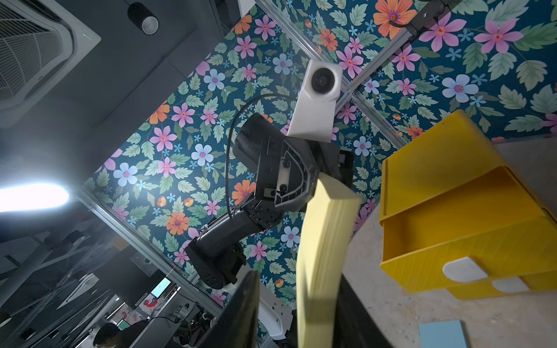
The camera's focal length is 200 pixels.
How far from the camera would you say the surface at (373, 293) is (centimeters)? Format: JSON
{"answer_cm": 54.3}
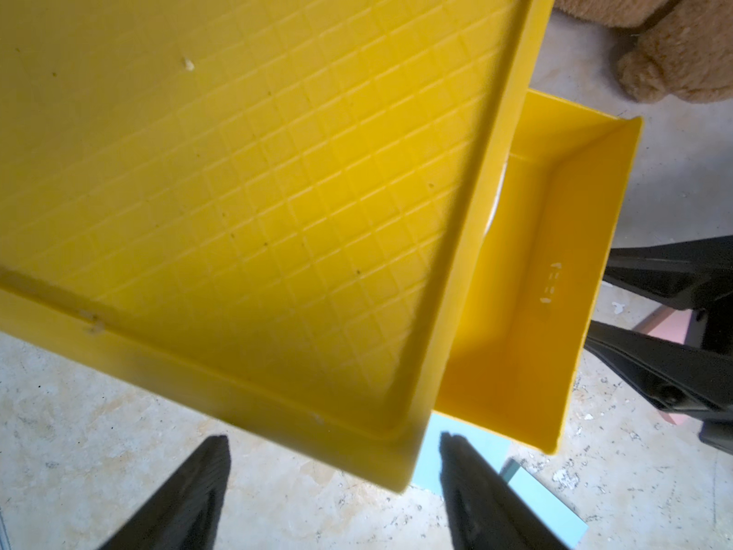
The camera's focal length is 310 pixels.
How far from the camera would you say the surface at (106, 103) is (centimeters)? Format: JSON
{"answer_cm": 9.0}
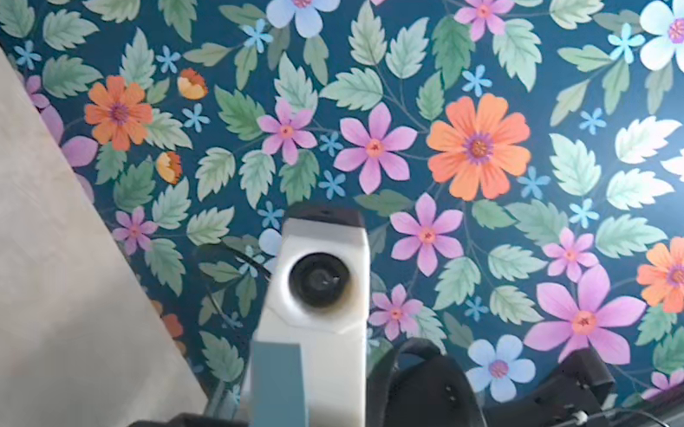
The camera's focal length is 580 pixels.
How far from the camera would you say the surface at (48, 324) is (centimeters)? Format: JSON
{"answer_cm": 52.5}
